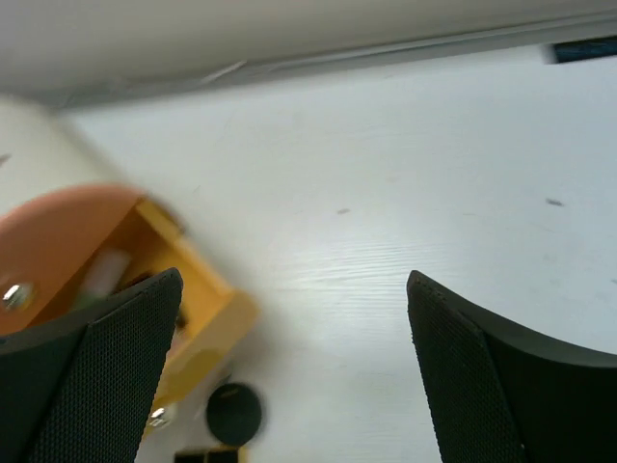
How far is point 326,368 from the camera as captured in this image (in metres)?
0.41

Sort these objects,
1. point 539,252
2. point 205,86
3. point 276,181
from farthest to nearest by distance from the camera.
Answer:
point 205,86 > point 276,181 > point 539,252

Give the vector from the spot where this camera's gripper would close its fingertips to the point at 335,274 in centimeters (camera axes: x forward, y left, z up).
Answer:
(29.8, -3.7, -2.7)

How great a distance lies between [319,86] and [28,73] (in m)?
0.49

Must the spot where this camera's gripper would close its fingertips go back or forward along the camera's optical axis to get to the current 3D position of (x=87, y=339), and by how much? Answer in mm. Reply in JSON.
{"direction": "back", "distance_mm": 63}

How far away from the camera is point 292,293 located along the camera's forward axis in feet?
1.48

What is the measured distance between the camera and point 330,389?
1.336ft

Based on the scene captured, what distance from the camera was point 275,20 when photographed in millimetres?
522

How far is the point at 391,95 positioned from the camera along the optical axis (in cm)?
51.4

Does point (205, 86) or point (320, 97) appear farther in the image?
point (205, 86)

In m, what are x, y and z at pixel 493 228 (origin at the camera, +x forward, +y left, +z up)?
(0.429, -0.210, 0.011)

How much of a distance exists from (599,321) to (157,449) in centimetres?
49.1

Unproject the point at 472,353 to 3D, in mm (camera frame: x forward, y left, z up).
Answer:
(90, -39, -28)

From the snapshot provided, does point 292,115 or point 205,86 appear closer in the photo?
point 292,115

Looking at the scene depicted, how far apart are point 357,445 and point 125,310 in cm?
35.5

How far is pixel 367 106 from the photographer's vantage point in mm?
515

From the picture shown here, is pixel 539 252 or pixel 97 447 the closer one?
pixel 97 447

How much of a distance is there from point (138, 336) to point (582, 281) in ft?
1.44

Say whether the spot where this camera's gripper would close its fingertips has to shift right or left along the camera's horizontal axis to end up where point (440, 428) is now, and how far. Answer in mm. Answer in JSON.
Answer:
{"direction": "right", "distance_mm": 46}

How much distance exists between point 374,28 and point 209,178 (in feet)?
1.03

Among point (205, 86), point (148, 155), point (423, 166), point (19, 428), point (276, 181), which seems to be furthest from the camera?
point (205, 86)

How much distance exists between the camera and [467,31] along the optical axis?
52.7 centimetres

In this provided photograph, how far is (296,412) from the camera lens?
407mm

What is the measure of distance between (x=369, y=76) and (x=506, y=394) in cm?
52.7

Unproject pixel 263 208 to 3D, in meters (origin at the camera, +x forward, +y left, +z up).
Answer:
(0.495, 0.059, 0.037)

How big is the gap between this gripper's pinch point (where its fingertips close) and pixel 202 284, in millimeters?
239

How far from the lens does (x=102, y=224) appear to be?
30.9cm
